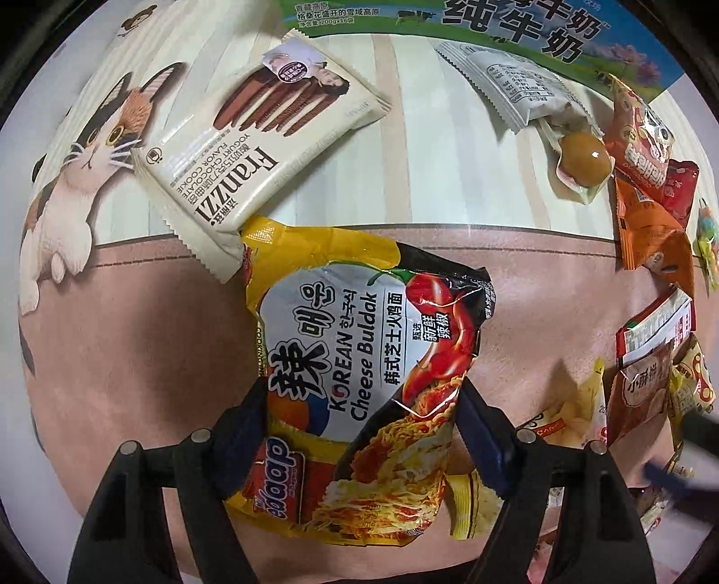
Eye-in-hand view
pixel (x=384, y=286) compared to pixel (x=500, y=264), nearer: Pixel (x=384, y=286)
farther item, pixel (x=539, y=393) vs pixel (x=314, y=343): Pixel (x=539, y=393)
lens-to-pixel (x=418, y=490) distance: 9cm
